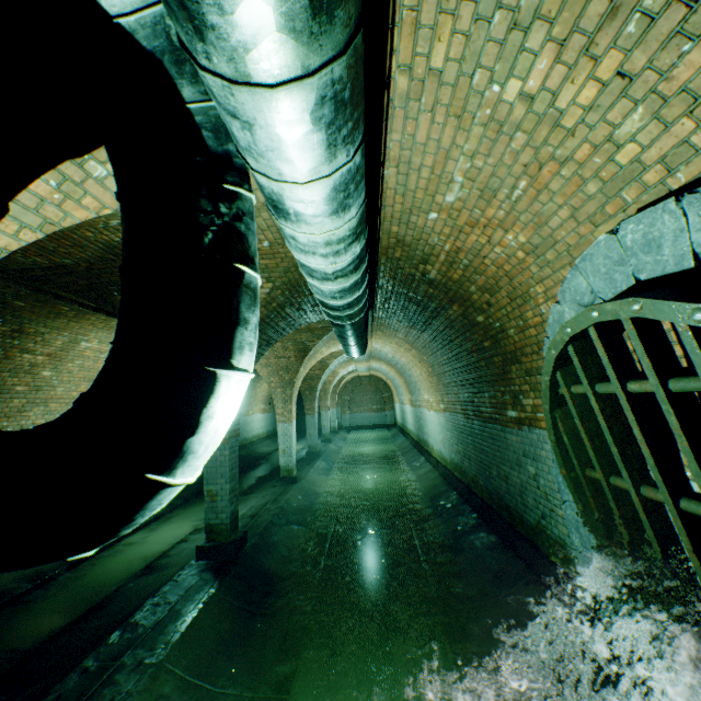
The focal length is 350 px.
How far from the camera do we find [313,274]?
283 centimetres

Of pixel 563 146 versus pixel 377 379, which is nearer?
pixel 563 146

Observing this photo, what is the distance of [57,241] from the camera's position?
391 centimetres

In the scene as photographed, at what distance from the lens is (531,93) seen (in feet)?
6.57

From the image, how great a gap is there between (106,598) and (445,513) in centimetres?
631

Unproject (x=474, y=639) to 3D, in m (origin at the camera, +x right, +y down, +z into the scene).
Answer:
(1.39, 3.23, 3.92)

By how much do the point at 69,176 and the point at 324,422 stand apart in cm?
1939

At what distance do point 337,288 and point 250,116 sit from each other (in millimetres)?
1935

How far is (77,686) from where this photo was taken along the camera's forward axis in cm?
320

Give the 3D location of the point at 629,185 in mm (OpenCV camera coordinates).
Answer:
(1647, -974, 2070)

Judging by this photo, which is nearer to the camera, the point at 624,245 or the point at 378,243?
the point at 624,245

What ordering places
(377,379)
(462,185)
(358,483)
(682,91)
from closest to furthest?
(682,91)
(462,185)
(358,483)
(377,379)

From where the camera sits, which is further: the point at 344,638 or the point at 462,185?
the point at 344,638

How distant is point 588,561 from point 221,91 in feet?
13.9

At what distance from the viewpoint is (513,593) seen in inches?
176

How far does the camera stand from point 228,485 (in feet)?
19.3

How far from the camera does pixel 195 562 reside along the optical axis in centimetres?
562

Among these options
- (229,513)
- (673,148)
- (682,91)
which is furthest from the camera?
(229,513)

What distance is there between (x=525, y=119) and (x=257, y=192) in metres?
2.14

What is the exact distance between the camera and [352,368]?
71.4 ft

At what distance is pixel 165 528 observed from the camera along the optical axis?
8.82 m

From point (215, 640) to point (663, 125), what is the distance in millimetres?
5805

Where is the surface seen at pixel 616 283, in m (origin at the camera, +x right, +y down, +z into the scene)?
(1.74, -0.44, 2.29)
